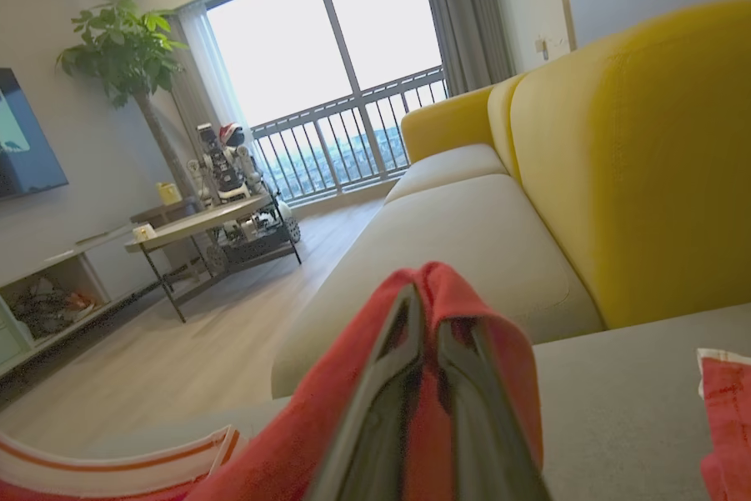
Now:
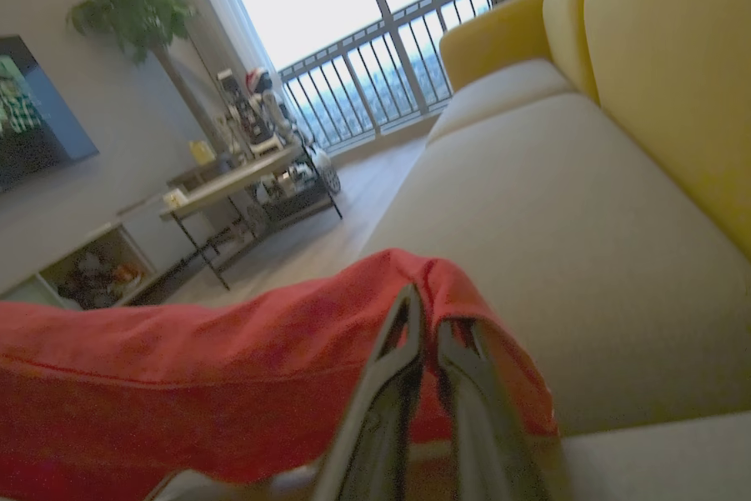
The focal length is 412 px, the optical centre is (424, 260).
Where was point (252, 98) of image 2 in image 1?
[227, 150]
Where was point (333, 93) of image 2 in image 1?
[301, 153]
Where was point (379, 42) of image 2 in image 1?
[348, 113]
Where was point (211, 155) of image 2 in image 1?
[178, 197]
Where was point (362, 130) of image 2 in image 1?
[325, 188]
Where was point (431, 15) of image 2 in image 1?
[396, 97]
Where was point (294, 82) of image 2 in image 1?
[265, 139]
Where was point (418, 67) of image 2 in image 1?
[381, 138]
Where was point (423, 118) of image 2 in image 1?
[382, 182]
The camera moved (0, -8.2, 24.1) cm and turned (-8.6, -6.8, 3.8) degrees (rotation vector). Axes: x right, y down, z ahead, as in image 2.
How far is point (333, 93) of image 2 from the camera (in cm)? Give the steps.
In image 1: (301, 153)
Lens distortion: small
With the camera's turn undone = (301, 153) rotated by (8.6, 6.8, -3.8) degrees = (339, 95)
Shift in x = 339 - 333 = 6 px, too small to triangulate
Depth by eye ≈ 373.2 cm
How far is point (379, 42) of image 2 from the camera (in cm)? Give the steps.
In image 1: (348, 113)
Lens distortion: small
With the camera's turn undone = (348, 113) rotated by (8.6, 6.8, -3.8) degrees = (382, 46)
Shift in y = 46 - 42 = 4 px, too small to triangulate
Depth by eye ≈ 345.4 cm
